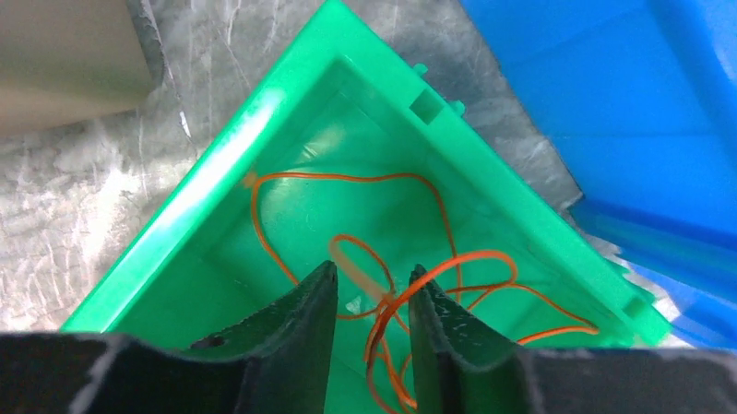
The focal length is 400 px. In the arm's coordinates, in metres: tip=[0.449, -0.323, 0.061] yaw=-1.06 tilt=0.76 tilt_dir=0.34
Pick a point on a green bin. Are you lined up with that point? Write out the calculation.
Green bin: pixel (231, 157)
Where the gripper would land if lowered vertically: (364, 250)
Offset right in the image ≈ -0.041 m
Offset up in the image ≈ 0.040 m
Image right, in the arm's axes = (cos(yaw), sin(yaw)) = (cos(-1.06), sin(-1.06)) = (0.489, -0.872)
Image up, in the arm's axes = (-sin(yaw), cos(yaw)) = (0.872, 0.489)
Move = offset right × image right + offset up × image up = -0.041 × (0.489, -0.872) + 0.040 × (0.872, 0.489) = (0.015, 0.055) m
Goal = tip + move = (0.449, -0.323) + (0.015, 0.055) = (0.464, -0.268) m
Distance to move = √(0.015² + 0.055²) = 0.057 m
Lined up (within 0.02 m)? 0.057 ≥ 0.02, so no
